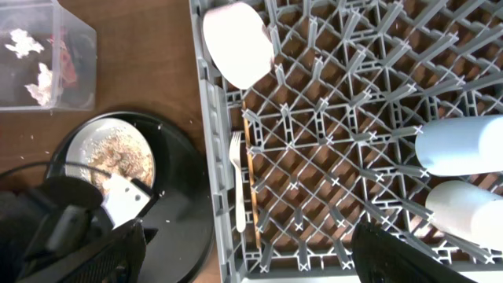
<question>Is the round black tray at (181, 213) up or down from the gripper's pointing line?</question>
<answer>down</answer>
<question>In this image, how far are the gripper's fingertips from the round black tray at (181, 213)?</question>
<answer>393 millimetres</answer>
